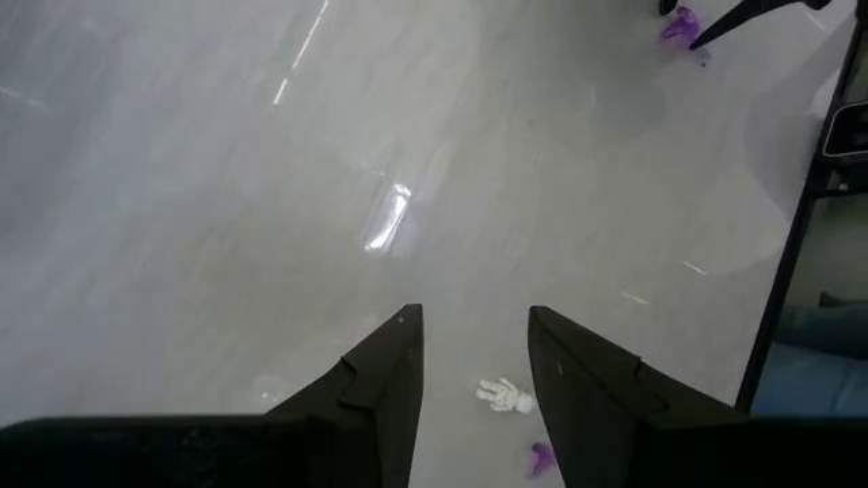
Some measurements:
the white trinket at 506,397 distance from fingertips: 17 centimetres
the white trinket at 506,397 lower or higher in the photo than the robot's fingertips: lower
